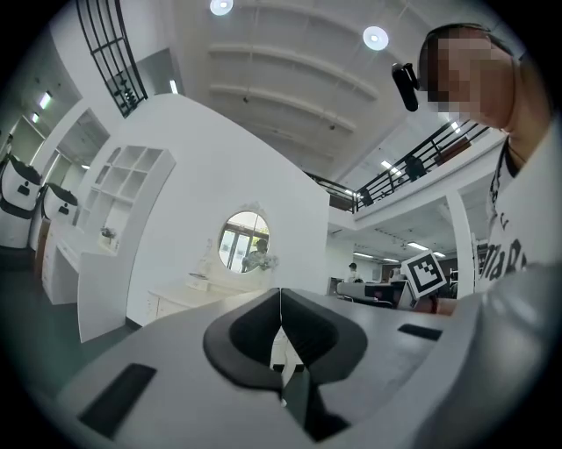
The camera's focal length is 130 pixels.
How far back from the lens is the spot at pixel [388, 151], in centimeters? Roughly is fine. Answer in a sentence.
The estimated depth of the spot at pixel [388, 151] from the camera is 367 centimeters.
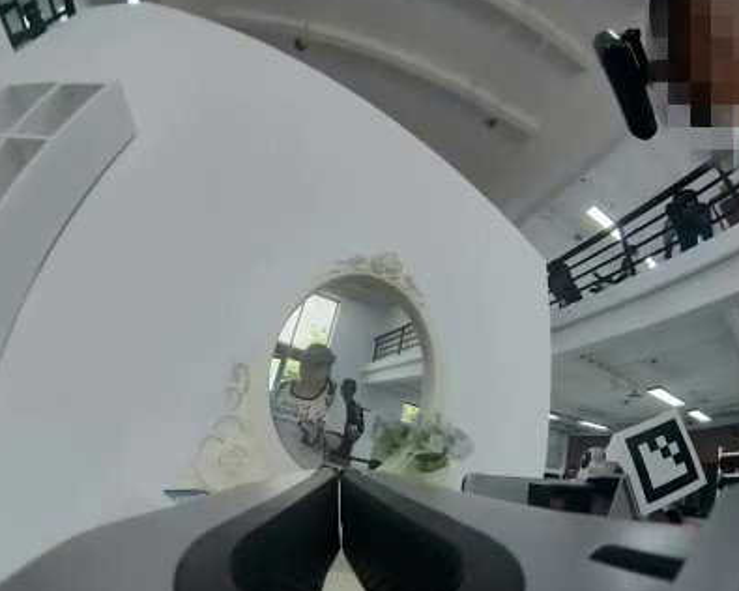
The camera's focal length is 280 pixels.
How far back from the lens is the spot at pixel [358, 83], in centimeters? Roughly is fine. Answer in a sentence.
The estimated depth of the spot at pixel [358, 83] from the camera is 385 centimeters.
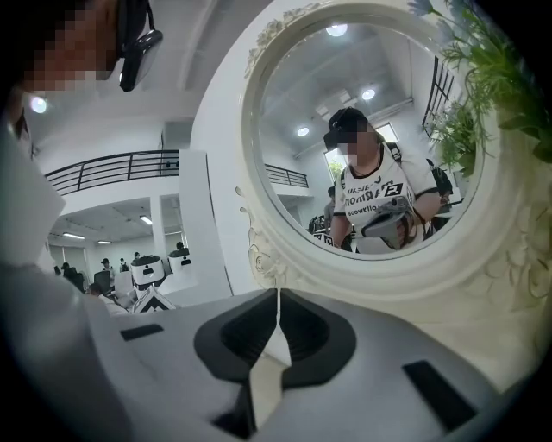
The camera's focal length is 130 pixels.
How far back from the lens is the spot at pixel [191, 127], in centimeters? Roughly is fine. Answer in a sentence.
The estimated depth of the spot at pixel [191, 127] from the camera is 325 centimeters.
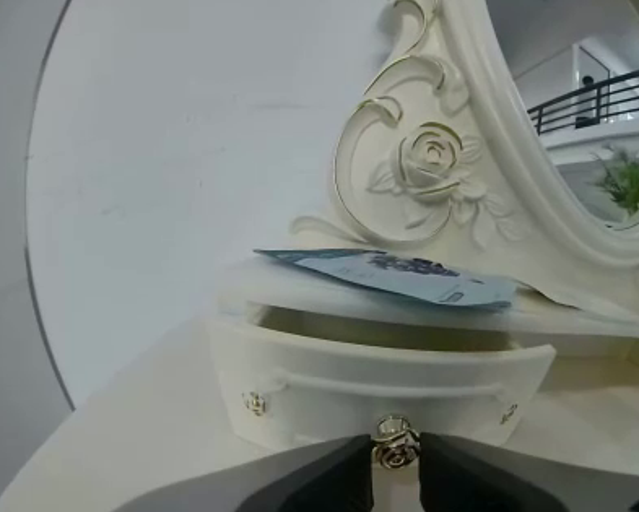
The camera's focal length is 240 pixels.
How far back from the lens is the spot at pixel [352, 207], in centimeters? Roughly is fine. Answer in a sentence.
The estimated depth of the spot at pixel [352, 207] from the camera is 22 centimeters.
